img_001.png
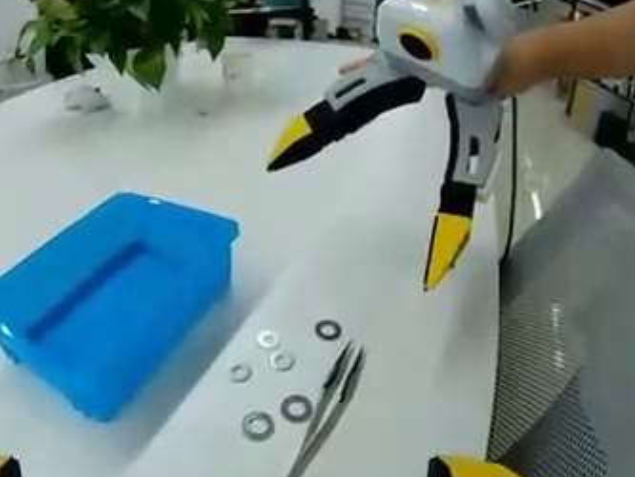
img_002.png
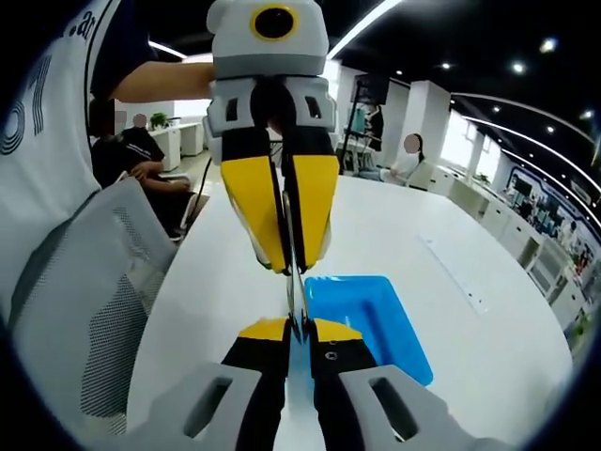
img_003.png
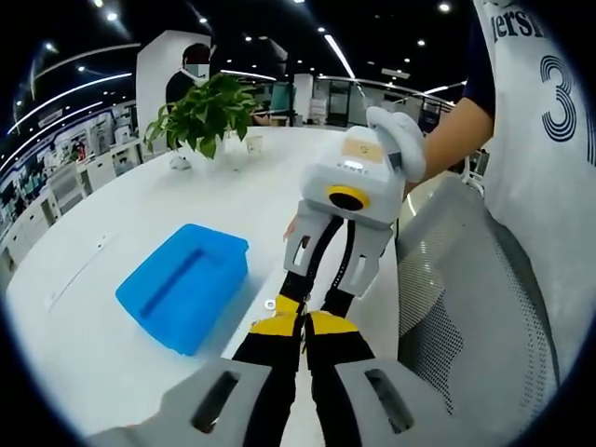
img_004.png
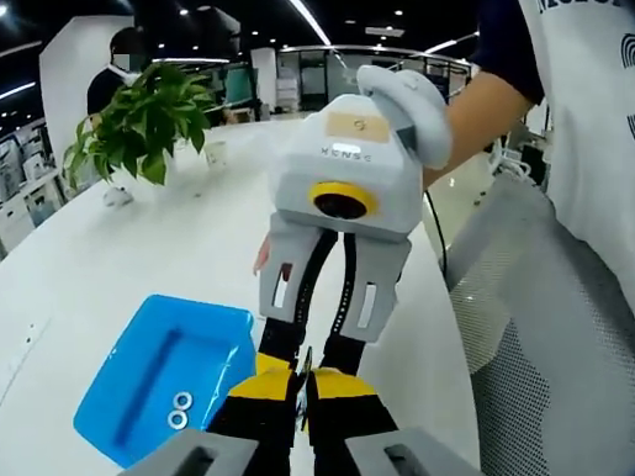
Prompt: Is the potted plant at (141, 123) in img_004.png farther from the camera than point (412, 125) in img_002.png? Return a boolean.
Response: False

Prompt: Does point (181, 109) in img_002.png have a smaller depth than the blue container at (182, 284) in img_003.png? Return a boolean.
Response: False

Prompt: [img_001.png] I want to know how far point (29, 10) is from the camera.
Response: 250 centimeters

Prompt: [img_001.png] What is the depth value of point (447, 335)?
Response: 30 centimeters

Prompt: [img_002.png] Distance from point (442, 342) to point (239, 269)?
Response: 36 centimeters

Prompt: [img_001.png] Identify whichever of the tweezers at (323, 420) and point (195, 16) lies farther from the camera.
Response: Point (195, 16)

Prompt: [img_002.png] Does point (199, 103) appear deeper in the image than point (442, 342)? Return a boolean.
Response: True

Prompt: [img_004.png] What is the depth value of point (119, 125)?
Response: 37 centimeters

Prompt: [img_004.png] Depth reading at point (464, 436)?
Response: 15 centimeters

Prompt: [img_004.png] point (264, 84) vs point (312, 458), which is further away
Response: Point (264, 84)

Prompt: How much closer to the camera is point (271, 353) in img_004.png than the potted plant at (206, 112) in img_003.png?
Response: 29 centimeters

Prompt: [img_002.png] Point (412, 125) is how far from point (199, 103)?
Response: 470 centimeters

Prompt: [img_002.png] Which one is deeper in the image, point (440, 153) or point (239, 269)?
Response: Point (440, 153)

